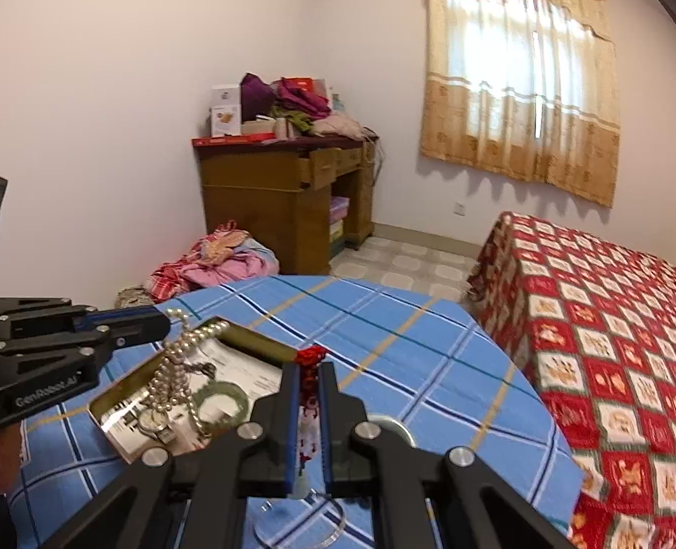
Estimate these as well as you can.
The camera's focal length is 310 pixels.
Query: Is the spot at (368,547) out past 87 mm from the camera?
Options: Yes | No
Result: Yes
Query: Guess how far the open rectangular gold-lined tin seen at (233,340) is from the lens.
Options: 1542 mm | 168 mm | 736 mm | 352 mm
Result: 352 mm
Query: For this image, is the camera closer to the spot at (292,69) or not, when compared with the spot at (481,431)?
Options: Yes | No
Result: No
